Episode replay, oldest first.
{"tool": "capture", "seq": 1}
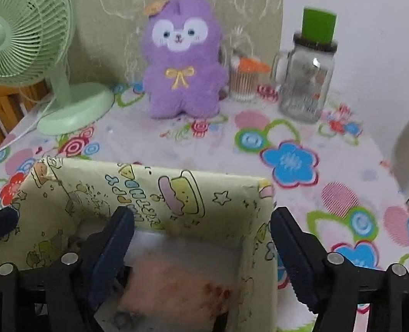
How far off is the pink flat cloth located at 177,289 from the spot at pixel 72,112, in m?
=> Approximately 0.354 meters
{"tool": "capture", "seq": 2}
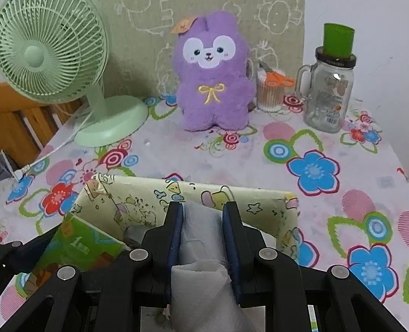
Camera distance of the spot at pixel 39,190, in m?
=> Approximately 0.353 meters
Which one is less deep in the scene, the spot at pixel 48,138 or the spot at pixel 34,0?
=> The spot at pixel 34,0
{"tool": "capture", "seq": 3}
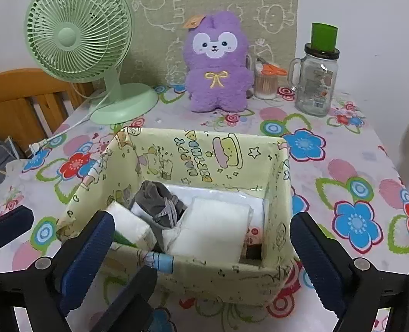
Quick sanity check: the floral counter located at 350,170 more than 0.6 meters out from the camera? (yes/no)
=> No
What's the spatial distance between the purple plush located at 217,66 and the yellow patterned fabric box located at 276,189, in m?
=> Approximately 0.307 meters
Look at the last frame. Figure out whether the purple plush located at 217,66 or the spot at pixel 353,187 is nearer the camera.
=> The spot at pixel 353,187
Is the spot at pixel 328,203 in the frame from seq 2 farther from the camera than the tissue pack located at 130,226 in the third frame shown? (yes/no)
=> Yes
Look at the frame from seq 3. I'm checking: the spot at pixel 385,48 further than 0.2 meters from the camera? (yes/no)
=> Yes
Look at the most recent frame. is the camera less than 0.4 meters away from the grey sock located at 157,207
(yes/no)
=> Yes
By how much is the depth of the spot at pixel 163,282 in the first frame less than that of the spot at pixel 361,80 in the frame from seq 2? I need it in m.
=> 0.245 meters
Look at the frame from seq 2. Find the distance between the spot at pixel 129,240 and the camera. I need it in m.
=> Approximately 0.270 meters
